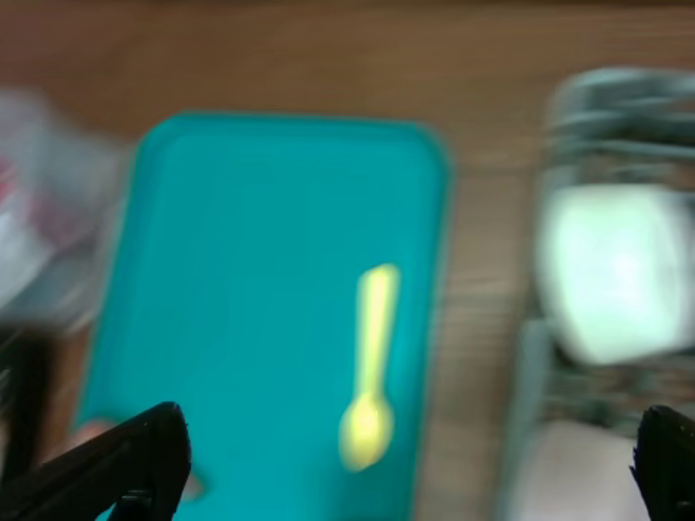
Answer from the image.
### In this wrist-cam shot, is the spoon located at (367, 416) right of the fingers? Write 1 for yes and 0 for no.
0

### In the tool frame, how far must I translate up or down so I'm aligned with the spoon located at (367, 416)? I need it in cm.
Down by 20.1 cm.

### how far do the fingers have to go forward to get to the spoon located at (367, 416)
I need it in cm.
21.8 cm.

